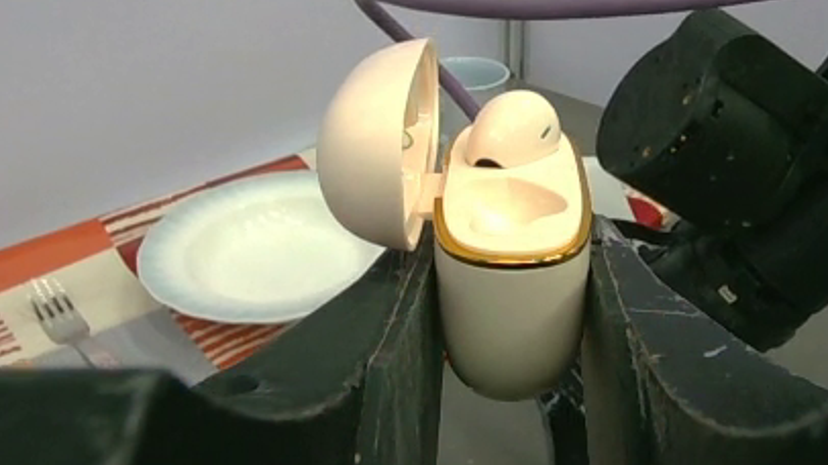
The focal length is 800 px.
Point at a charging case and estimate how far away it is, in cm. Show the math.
Position in the image: (512, 229)
Opposite edges: (362, 61), (578, 340)
Size in the image = sqrt((578 - 362)^2 + (340 - 61)^2) = 353 px
True size: about 5.1 cm
Distance = focal length * true size / size in the image = 800 * 5.1 / 353 = 11.6 cm
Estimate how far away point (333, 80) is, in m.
0.875
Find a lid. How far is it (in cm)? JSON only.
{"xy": [378, 143], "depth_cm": 10.3}
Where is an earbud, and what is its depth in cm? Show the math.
Position in the image: (519, 127)
Opposite edges: (472, 128), (559, 128)
Size in the image = 559 - 472 = 87 px
True size: about 1.4 cm
Distance = focal length * true size / size in the image = 800 * 1.4 / 87 = 12.9 cm
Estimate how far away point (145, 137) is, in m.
0.721
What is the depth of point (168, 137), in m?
0.739
